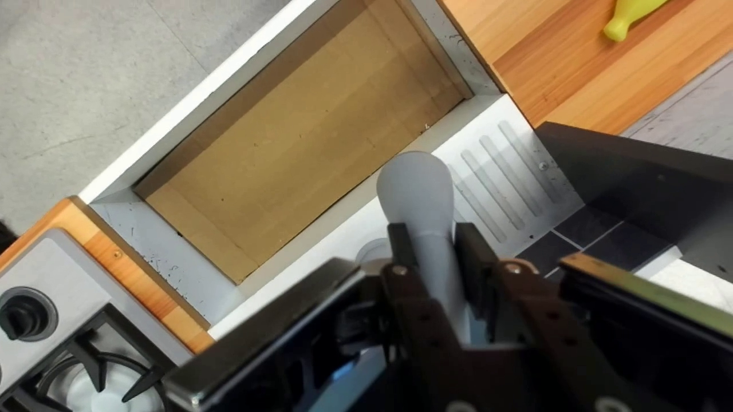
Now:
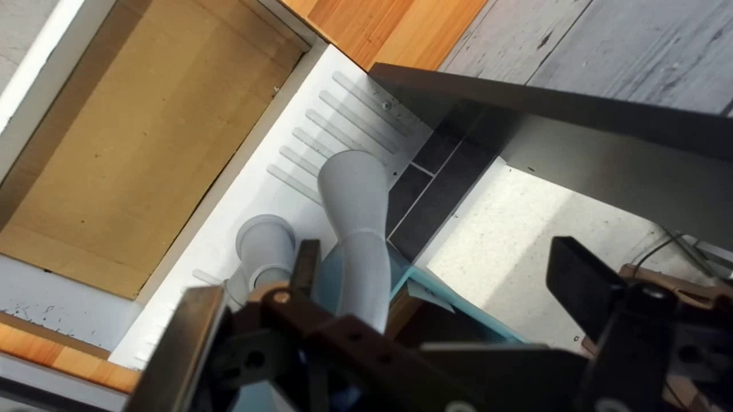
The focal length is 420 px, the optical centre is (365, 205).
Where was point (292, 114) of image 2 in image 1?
[448, 151]
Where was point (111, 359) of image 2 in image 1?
[210, 332]
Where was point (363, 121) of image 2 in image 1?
[515, 175]
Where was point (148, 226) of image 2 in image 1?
[273, 220]
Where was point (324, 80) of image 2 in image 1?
[489, 126]
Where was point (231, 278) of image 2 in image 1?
hidden
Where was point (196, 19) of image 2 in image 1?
[378, 48]
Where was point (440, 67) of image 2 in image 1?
hidden
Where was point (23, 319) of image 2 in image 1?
[154, 269]
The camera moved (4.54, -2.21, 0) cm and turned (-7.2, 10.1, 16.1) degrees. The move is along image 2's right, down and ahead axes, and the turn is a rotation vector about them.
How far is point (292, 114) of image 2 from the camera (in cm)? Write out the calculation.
In image 1: (448, 151)
Lens distortion: small
Without the rotation = (448, 151) rotated by (7.2, -10.1, -16.1) degrees = (349, 87)
Parallax in x = 349 − 292 = 57 px
Pixels from centre = 349 − 365 = -16 px
Depth = (focal length × move right − pixels from centre × move ahead) ÷ parallax = (420 × 4.54 − (-16) × 0) ÷ 57 = (1906.8 − 0) ÷ 57 = 1906.8 ÷ 57 = 33.5 cm
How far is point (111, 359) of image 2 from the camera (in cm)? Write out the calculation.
In image 1: (210, 332)
Lens distortion: small
Without the rotation = (210, 332) rotated by (7.2, -10.1, -16.1) degrees = (165, 334)
Parallax in x = 165 − 111 = 54 px
Pixels from centre = 165 − 365 = -200 px
Depth = (focal length × move right − pixels from centre × move ahead) ÷ parallax = (420 × 4.54 − (-200) × 0) ÷ 54 = (1906.8 − 0) ÷ 54 = 1906.8 ÷ 54 = 35.3 cm
